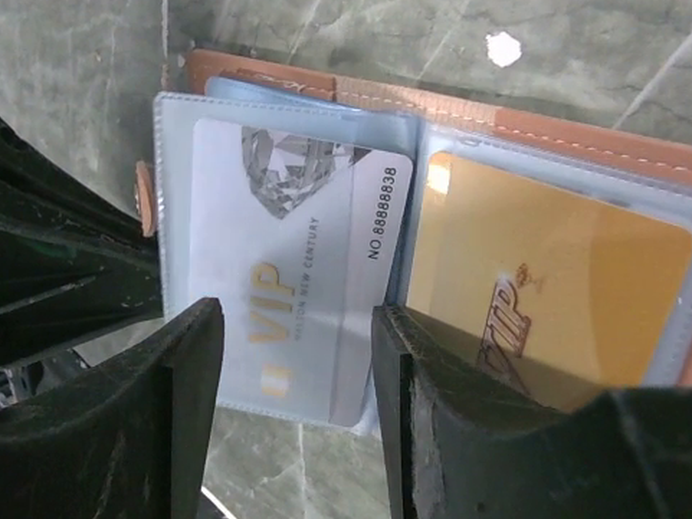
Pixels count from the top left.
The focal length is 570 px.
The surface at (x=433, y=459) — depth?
0.075 m from the camera.
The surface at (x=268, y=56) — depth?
0.158 m from the camera.
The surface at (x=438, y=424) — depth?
0.072 m from the camera.
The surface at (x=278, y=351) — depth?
0.164 m from the camera.
